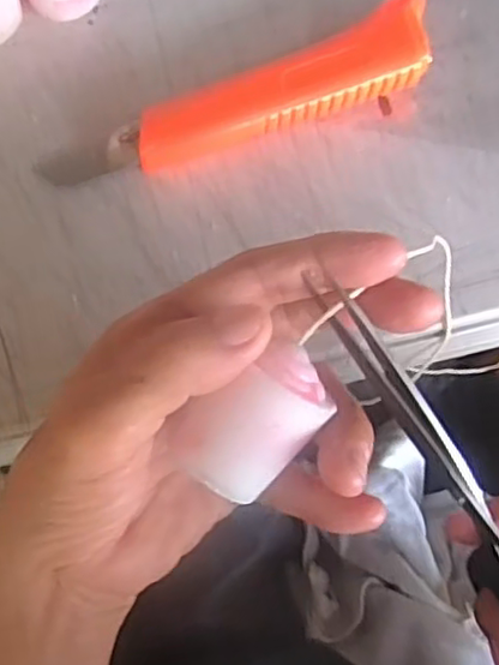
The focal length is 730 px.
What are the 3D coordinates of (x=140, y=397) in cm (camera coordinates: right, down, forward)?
(-2.9, 1.7, 18.8)

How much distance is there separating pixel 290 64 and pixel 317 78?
12mm

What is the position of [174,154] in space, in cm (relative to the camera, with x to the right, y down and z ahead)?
(-3.1, -7.2, 29.6)

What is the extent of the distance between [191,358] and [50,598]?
0.092 m

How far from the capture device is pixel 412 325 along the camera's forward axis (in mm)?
218

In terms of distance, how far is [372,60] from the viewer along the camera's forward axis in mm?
306

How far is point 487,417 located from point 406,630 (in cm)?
16.9

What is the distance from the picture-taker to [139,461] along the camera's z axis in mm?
198

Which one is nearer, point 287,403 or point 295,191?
point 287,403

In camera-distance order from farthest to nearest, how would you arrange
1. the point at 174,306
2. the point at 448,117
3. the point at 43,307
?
the point at 448,117
the point at 43,307
the point at 174,306

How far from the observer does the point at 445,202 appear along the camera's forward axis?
31.4 centimetres

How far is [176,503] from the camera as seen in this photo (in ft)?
0.764

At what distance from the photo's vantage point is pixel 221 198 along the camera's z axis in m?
0.305

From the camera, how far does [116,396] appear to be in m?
0.187

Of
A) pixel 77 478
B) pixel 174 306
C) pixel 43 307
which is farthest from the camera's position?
pixel 43 307

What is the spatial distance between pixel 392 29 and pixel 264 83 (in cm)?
5.6

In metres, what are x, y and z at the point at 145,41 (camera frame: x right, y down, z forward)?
(-0.047, -0.130, 0.324)

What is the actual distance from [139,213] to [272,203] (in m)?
0.055

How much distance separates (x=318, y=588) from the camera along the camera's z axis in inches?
16.75

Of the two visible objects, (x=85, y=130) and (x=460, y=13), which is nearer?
(x=85, y=130)

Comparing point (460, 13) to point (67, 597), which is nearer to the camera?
point (67, 597)

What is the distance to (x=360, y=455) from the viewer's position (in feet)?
0.678

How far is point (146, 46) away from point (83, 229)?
0.306 ft
